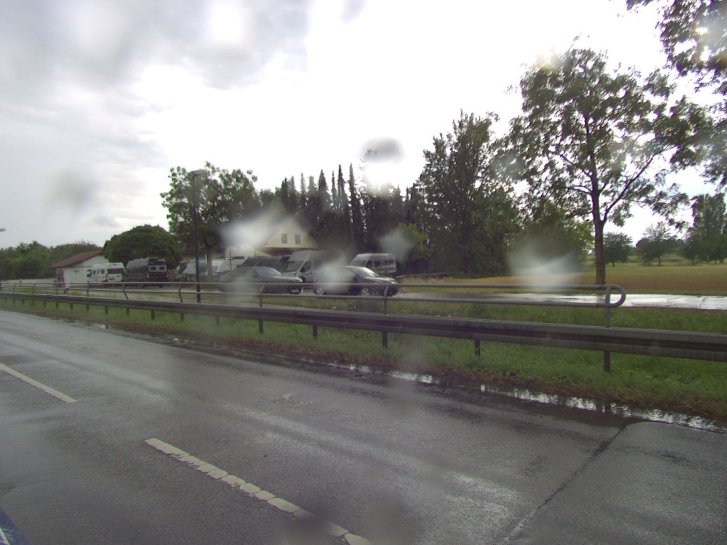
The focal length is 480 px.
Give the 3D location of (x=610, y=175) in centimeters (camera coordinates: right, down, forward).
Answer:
(1072, -409, 2076)

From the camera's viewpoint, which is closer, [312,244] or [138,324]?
[138,324]

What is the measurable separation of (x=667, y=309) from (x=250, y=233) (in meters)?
30.0

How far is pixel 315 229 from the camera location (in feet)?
232

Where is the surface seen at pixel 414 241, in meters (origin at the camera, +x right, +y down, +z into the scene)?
(4.68, -2.74, 43.89)

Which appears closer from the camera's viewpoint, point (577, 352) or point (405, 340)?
point (577, 352)

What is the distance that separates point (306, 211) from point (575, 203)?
53.3m

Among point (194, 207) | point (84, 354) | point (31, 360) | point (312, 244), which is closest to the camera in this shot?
point (31, 360)

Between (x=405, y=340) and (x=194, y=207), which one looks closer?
(x=405, y=340)

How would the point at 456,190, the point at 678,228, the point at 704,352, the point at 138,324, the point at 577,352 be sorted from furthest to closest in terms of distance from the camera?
the point at 456,190 → the point at 678,228 → the point at 138,324 → the point at 577,352 → the point at 704,352

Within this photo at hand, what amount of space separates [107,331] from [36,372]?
663 centimetres

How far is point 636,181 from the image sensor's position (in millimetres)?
19997

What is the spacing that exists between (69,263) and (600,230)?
6966 centimetres

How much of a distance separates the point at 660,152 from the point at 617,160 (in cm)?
294

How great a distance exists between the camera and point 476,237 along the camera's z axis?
37292 mm

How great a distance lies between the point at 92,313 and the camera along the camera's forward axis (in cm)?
1898

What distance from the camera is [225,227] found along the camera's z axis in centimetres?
3900

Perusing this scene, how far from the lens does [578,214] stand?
22.4 m

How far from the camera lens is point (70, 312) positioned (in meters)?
20.4

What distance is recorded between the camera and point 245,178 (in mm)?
41422

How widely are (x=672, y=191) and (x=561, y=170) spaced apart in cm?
503

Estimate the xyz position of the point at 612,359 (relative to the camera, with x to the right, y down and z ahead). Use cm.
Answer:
(338, 114, 650)

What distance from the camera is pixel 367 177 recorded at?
2608 inches
